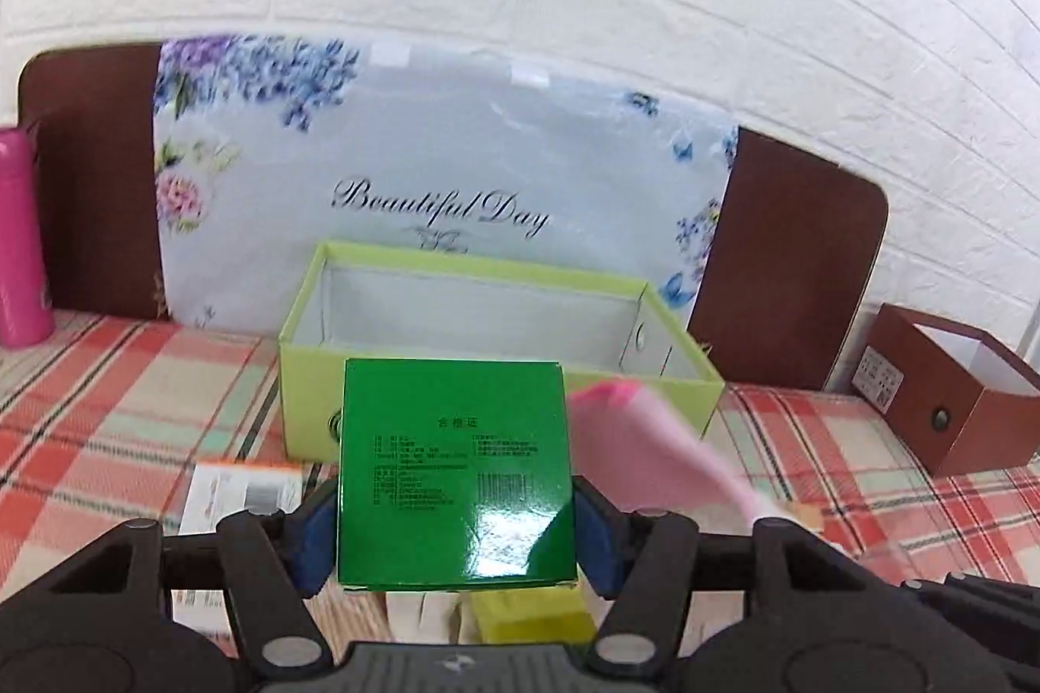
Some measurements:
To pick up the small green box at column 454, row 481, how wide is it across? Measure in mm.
about 56 millimeters
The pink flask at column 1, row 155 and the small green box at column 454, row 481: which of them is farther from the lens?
the pink flask
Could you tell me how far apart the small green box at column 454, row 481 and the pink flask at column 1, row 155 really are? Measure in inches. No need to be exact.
about 18 inches
